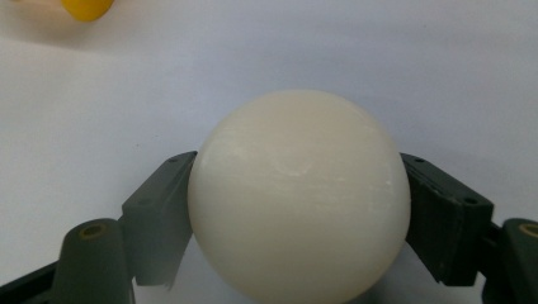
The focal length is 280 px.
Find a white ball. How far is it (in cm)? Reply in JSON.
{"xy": [300, 199], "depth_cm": 7.0}
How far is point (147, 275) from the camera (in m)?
0.068
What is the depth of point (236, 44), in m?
0.149
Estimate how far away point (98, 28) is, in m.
0.166
